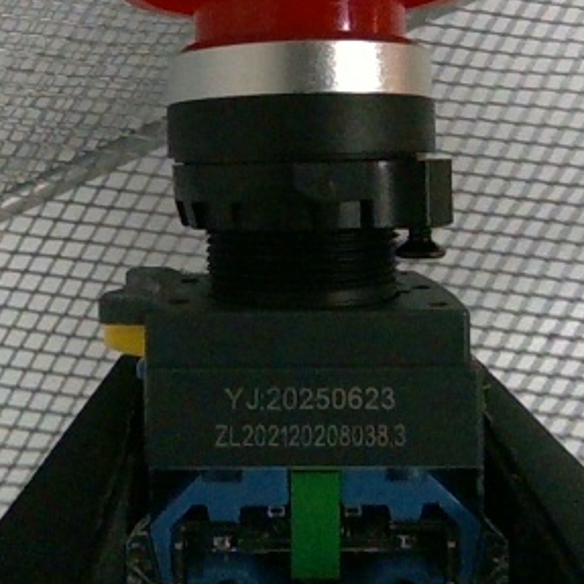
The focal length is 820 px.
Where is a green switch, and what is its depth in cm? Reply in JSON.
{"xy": [312, 489], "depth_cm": 7.7}
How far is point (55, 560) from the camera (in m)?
0.065
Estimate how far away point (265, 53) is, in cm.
7.9
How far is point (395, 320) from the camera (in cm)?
7.7
